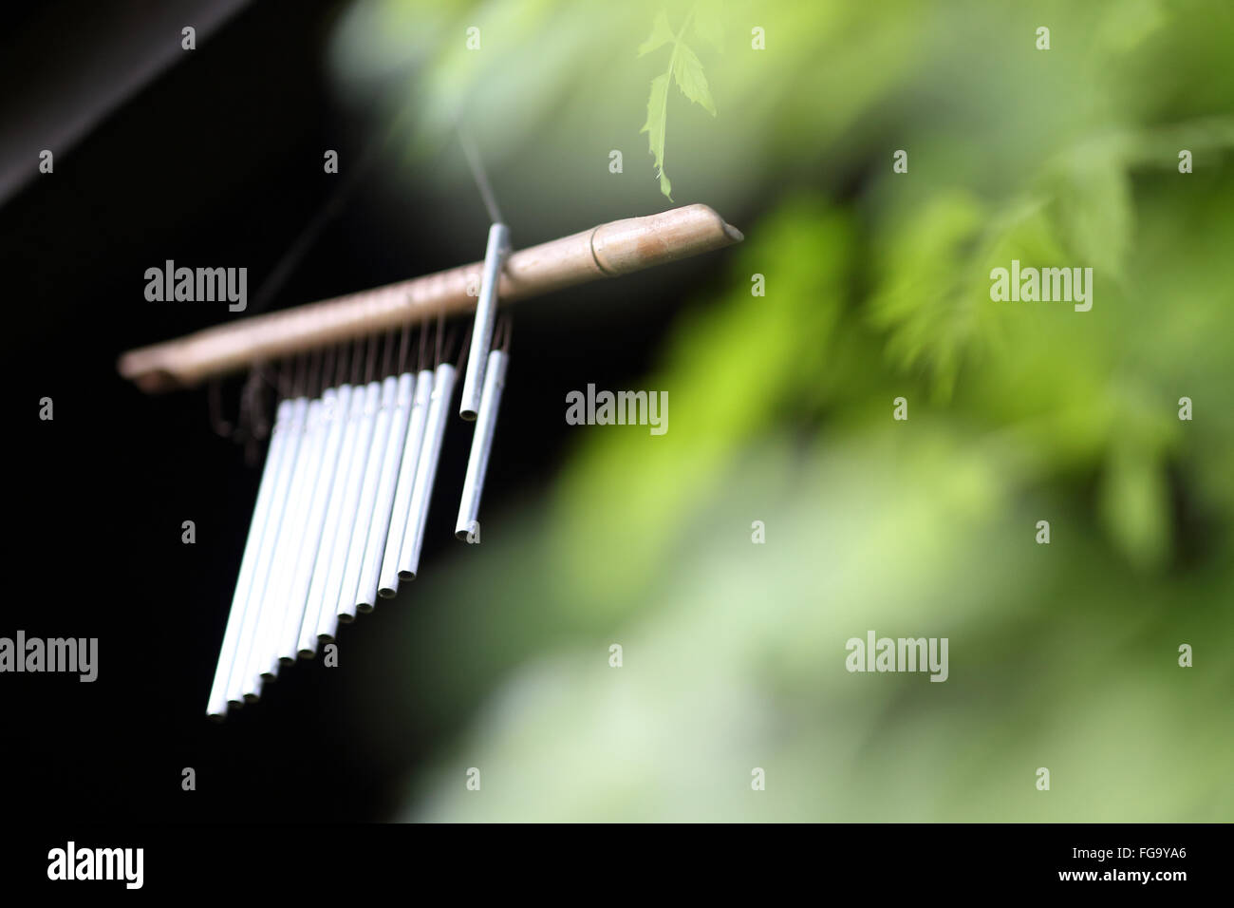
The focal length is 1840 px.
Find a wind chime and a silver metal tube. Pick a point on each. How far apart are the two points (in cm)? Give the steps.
Wind chime: at (381, 427), depth ≈ 76.7 cm
Silver metal tube: at (248, 563), depth ≈ 78.5 cm
Gap across the image ≈ 8.2 cm
Depth gap = 78.5 − 76.7 = 1.8 cm
Distance = √(gap across the image² + depth gap²) = √(8.2² + 1.8²) = 8.4 cm
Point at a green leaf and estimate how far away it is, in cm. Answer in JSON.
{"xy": [658, 126], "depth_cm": 66.2}
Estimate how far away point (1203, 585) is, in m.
0.748
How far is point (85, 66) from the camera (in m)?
0.860
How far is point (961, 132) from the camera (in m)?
0.815
